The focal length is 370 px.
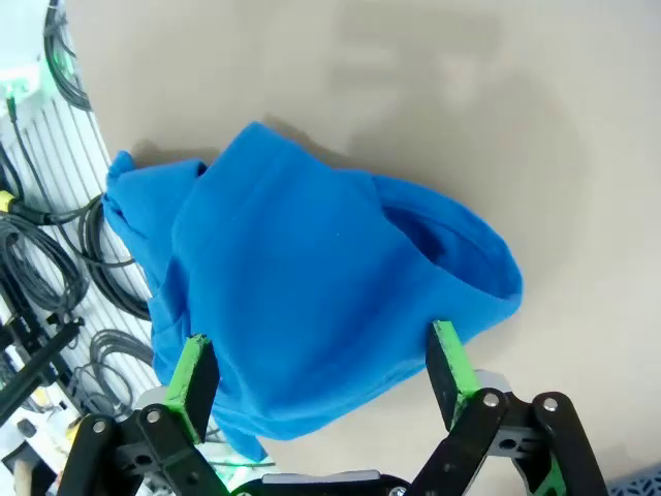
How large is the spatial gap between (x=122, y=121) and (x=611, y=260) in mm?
312

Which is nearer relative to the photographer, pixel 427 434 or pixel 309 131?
pixel 309 131

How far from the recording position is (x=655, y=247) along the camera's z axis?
0.532 feet

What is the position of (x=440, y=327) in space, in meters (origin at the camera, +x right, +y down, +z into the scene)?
(0.039, 0.025, 0.129)

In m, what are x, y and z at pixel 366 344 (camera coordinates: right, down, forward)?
(0.015, 0.036, 0.153)

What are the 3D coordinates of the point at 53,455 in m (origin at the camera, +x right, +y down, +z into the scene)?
(-0.822, 0.586, 0.780)

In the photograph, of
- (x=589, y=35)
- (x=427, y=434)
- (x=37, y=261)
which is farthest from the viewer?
(x=37, y=261)

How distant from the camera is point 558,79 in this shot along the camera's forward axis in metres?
0.145

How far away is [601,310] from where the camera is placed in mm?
187

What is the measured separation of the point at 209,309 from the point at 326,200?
0.068 m

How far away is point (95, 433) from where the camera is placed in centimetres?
8.1

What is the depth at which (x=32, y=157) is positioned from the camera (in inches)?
15.82

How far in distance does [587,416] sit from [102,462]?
0.302 meters

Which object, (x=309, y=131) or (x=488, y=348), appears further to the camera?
(x=488, y=348)

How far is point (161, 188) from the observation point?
6.90 inches

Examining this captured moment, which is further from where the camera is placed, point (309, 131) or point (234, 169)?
point (309, 131)

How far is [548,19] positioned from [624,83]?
5.2cm

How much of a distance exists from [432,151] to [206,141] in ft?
0.411

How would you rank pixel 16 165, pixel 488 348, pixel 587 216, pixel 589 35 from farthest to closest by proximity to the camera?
pixel 16 165, pixel 488 348, pixel 587 216, pixel 589 35

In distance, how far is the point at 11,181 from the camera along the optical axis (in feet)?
1.387

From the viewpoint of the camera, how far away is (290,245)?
15.8 centimetres

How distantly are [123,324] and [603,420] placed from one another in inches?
23.45

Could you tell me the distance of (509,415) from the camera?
0.291 ft
